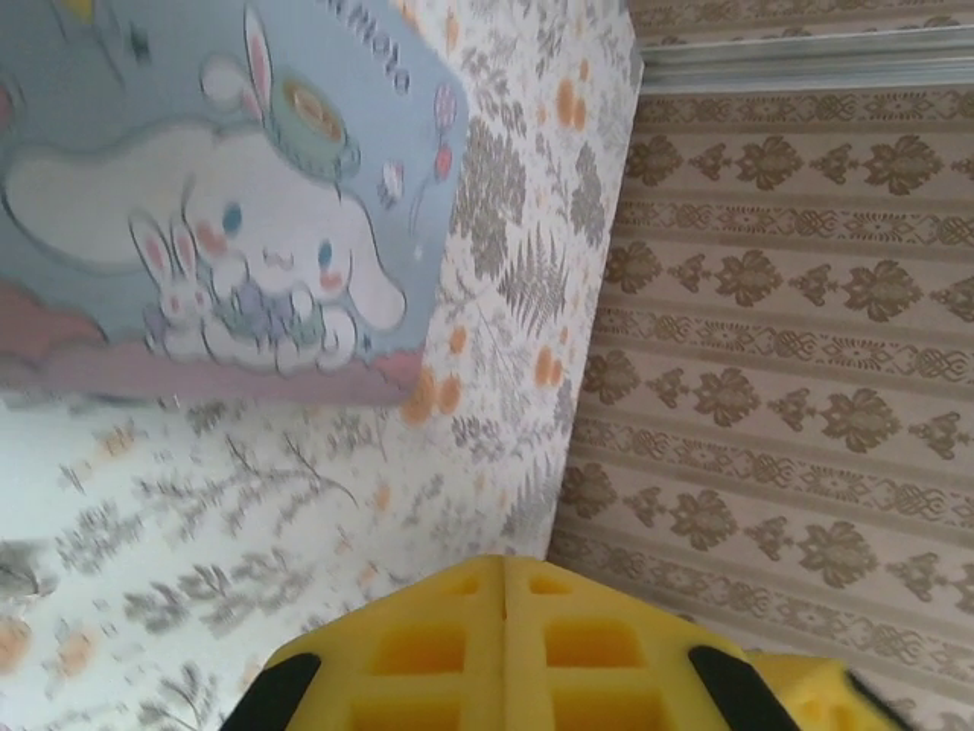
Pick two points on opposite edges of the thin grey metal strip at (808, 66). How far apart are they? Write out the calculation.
Physical size: about 5.3 cm
Opposite edges: (806, 38), (810, 88)
Apparent size = sqrt((810 - 806)^2 + (88 - 38)^2) = 50 px
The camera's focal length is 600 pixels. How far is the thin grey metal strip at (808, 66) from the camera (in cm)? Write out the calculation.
Distance = focal length * physical size / apparent size = 600 * 5.3 / 50 = 63.6 cm
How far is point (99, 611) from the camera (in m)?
0.211
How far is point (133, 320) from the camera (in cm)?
12.9
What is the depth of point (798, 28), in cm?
65.6
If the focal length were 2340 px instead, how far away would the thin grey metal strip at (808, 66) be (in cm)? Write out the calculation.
Distance = focal length * physical size / apparent size = 2340 * 5.3 / 50 = 248.0 cm
